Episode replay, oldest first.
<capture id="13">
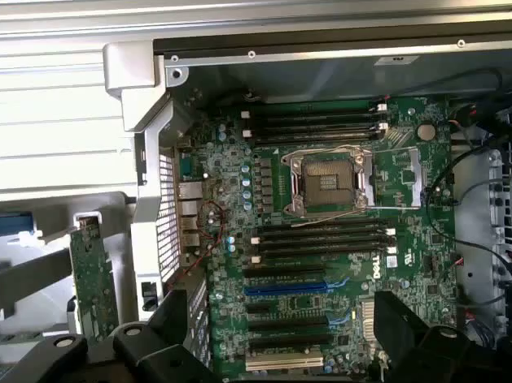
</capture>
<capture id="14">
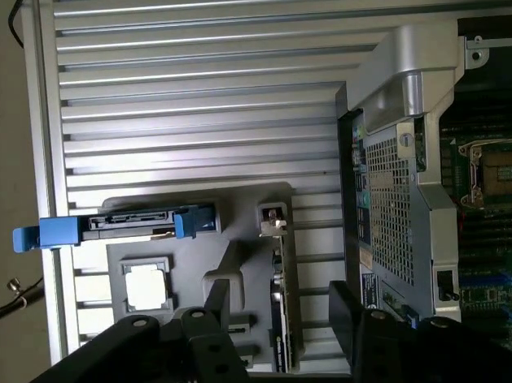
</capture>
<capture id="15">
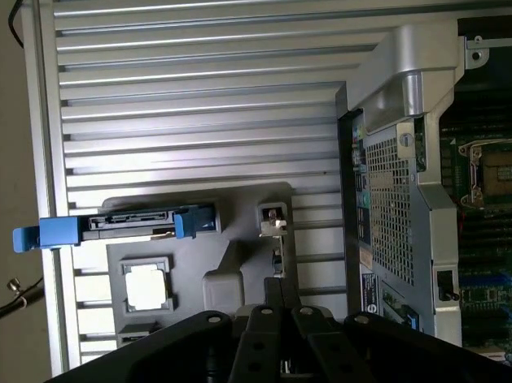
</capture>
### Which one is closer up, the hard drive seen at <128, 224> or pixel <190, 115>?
the hard drive seen at <128, 224>

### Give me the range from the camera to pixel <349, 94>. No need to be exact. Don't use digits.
three hundred ten millimetres

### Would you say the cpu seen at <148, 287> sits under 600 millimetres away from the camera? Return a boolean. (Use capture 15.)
true

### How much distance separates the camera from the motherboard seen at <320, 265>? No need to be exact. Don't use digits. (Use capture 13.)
three hundred sixty-one millimetres

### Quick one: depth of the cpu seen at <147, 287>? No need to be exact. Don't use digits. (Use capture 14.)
three hundred fifty-seven millimetres

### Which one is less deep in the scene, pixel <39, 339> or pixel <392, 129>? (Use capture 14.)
pixel <392, 129>

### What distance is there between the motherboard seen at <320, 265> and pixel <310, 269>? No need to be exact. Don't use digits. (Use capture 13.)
twelve millimetres

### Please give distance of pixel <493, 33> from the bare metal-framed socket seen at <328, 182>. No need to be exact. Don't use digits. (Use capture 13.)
one hundred eighty-nine millimetres

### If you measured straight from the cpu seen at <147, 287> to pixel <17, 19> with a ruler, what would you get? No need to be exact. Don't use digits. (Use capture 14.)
three hundred eighty-two millimetres

